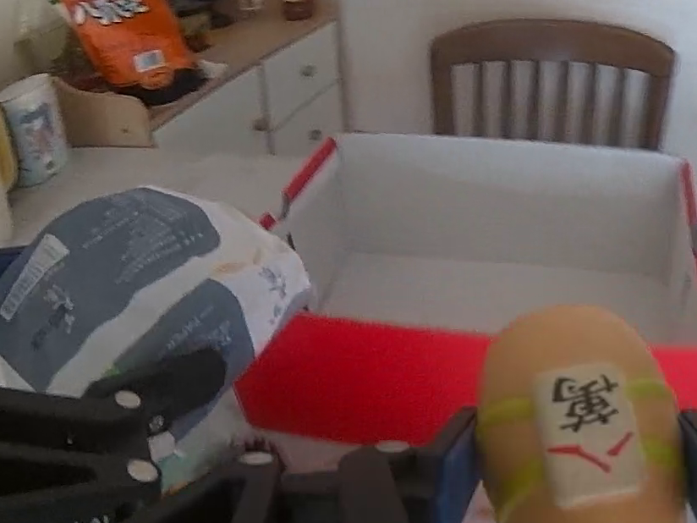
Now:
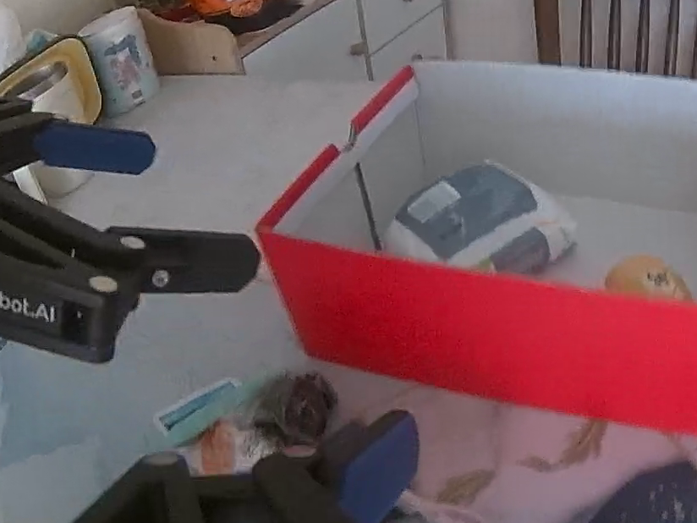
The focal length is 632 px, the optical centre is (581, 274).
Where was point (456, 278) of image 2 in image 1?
[401, 337]
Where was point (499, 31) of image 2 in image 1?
[394, 105]
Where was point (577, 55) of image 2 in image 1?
[472, 126]
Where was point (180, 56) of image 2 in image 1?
[92, 127]
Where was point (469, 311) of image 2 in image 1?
[418, 367]
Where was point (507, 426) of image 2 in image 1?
hidden
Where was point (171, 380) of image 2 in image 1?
hidden
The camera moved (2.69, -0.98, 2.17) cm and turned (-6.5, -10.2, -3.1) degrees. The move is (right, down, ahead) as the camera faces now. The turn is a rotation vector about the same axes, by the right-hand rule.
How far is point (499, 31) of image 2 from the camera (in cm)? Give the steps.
In image 1: (394, 105)
Lens distortion: too large to triangulate
Depth by eye ≈ 126.0 cm
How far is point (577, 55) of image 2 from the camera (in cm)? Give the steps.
In image 1: (472, 126)
Lens distortion: too large to triangulate
Depth by eye ≈ 114.7 cm
